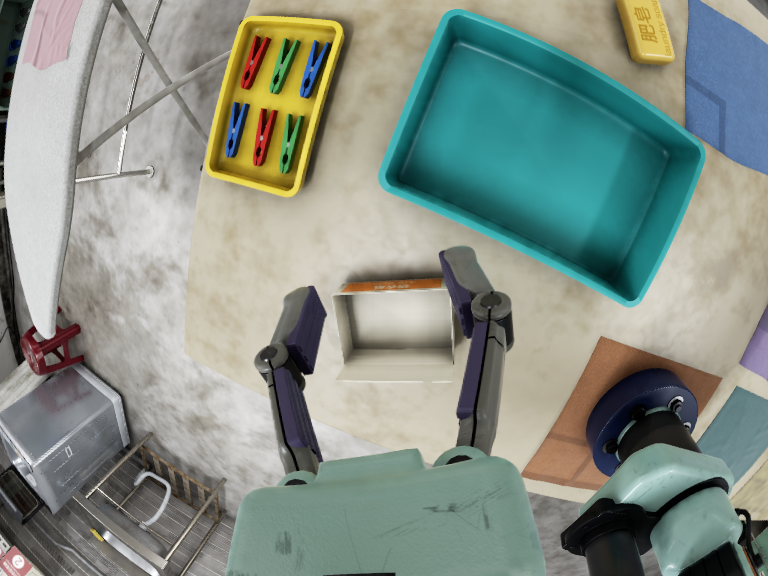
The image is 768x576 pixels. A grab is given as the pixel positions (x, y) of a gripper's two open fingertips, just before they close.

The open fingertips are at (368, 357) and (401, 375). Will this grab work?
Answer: No

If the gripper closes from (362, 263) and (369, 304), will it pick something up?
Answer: Yes

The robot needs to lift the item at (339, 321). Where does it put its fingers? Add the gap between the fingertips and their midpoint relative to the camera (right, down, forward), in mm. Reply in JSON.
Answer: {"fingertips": [[386, 385], [398, 345]], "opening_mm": 57, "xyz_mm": [10, 90, 399]}

